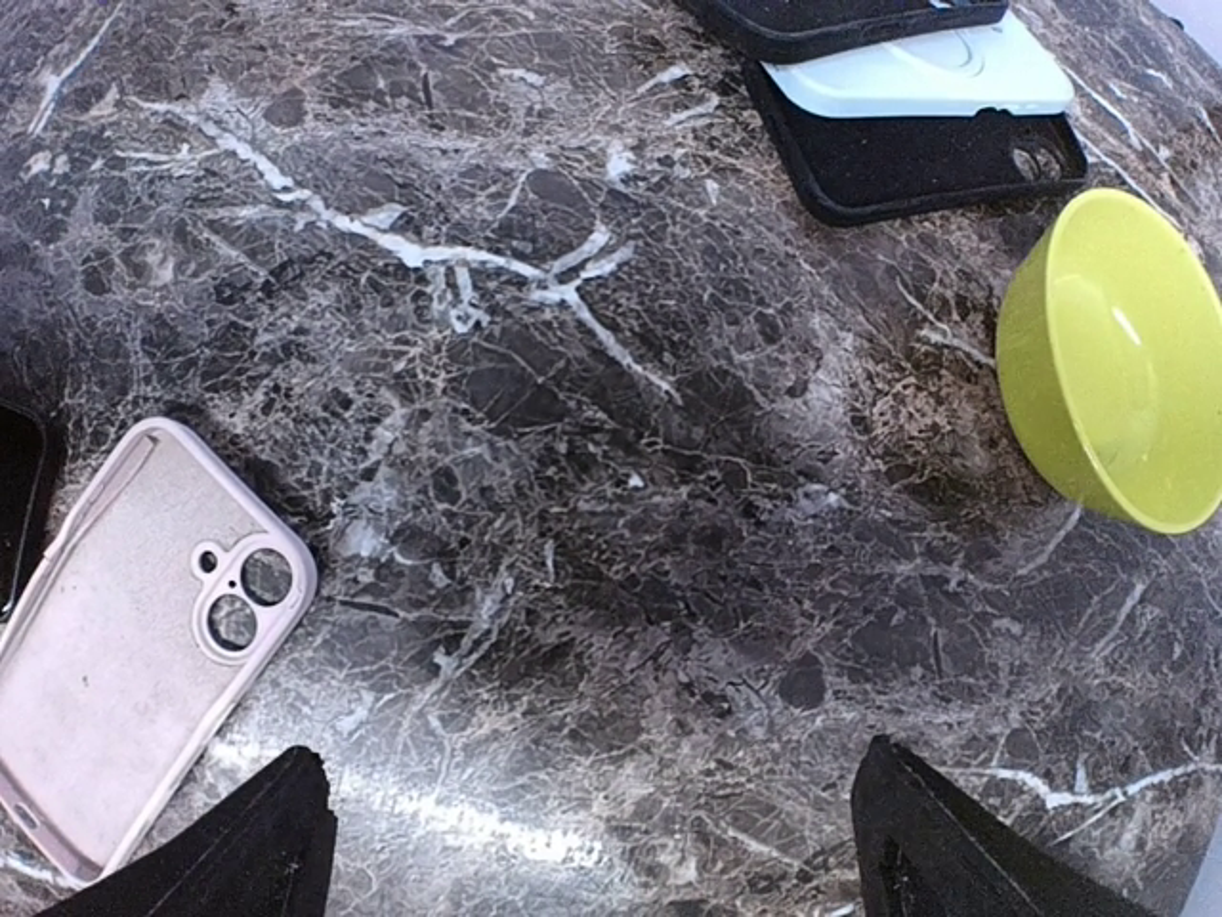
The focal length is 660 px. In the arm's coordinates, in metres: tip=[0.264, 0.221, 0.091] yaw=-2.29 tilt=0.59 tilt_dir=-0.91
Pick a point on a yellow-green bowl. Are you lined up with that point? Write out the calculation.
Yellow-green bowl: at (1117, 363)
Where the gripper would land: (559, 686)
Error right in the picture ≈ 0.207 m
Error up in the picture ≈ 0.099 m
Picture right, in the arm's axes = (cos(yaw), sin(yaw)) = (cos(-2.29), sin(-2.29)) = (-0.659, -0.752)
Picture up, in the arm's axes = (-sin(yaw), cos(yaw)) = (0.752, -0.659)
Move = error right × picture right + error up × picture up = 0.207 × (-0.659, -0.752) + 0.099 × (0.752, -0.659) = (-0.062, -0.221) m
New position = tip + move = (0.264, 0.221) + (-0.062, -0.221) = (0.202, 0.000) m
Length of the move = √((-0.062)² + (-0.221)²) = 0.230 m
Lined up (within 0.02 m)? 0.230 ≥ 0.02, so no
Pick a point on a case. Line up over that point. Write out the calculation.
Case: at (134, 631)
Where the gripper would land: (559, 686)
Error right in the picture ≈ -0.128 m
Error up in the picture ≈ 0.010 m
Picture right, in the arm's axes = (cos(yaw), sin(yaw)) = (cos(-2.29), sin(-2.29)) = (-0.659, -0.752)
Picture up, in the arm's axes = (-sin(yaw), cos(yaw)) = (0.752, -0.659)
Move = error right × picture right + error up × picture up = -0.128 × (-0.659, -0.752) + 0.010 × (0.752, -0.659) = (0.092, 0.090) m
New position = tip + move = (0.264, 0.221) + (0.092, 0.090) = (0.356, 0.311) m
Length of the move = √(0.092² + 0.090²) = 0.129 m
Lined up before moving (within 0.02 m)? 0.129 ≥ 0.02, so no
